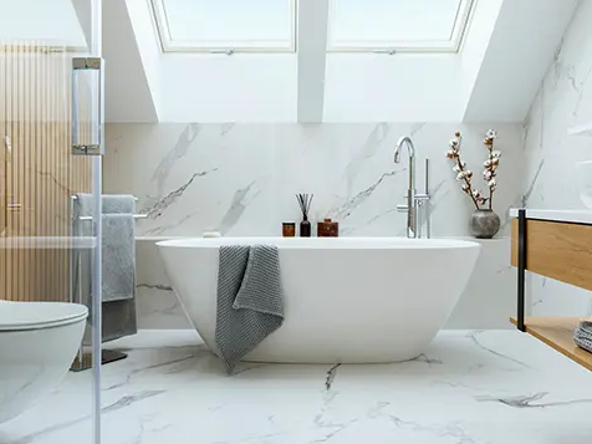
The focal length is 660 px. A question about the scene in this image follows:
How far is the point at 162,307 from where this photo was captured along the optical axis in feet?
13.7

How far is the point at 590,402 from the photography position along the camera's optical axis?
271 centimetres

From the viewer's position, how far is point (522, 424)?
244cm

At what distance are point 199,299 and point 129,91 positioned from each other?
1.53m

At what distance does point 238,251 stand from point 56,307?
1.81m

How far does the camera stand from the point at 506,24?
3.65 meters

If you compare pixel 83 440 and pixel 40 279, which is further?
pixel 83 440

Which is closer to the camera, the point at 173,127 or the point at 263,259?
the point at 263,259

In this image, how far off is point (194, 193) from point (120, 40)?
109cm

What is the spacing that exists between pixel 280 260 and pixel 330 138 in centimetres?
141

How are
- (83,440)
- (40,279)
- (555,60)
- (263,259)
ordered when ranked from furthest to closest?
1. (555,60)
2. (263,259)
3. (83,440)
4. (40,279)

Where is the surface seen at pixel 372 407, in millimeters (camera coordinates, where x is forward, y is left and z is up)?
(2677, -308, -744)

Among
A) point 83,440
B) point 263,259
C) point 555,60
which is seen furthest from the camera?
point 555,60

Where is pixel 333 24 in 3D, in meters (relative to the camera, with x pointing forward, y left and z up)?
(4.19, -0.24, 1.27)

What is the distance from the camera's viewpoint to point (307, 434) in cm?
237

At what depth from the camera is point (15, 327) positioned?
1244mm

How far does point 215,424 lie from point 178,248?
1.02 m

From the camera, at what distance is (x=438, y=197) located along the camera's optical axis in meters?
4.30

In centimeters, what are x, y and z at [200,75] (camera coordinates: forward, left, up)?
(439, 63, 97)

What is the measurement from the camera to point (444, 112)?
434 cm

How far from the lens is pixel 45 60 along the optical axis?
55.1 inches

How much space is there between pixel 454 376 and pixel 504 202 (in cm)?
159

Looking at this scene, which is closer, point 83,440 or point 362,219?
point 83,440
